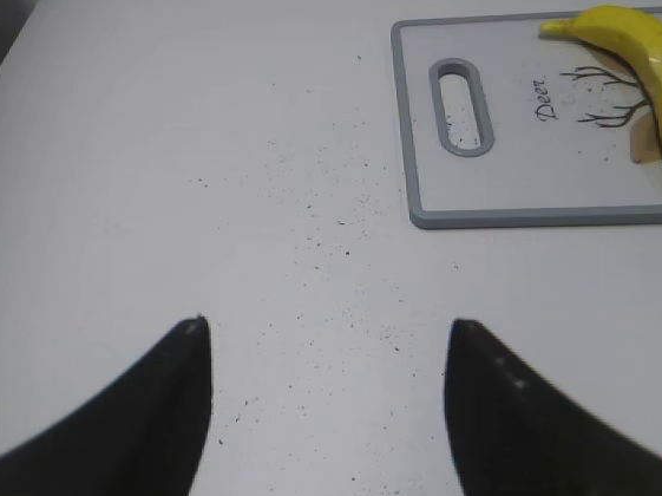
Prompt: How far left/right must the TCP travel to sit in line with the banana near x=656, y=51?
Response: Estimate: 24.8 cm to the right.

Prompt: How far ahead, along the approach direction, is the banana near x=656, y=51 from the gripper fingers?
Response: Looks like 34.8 cm.

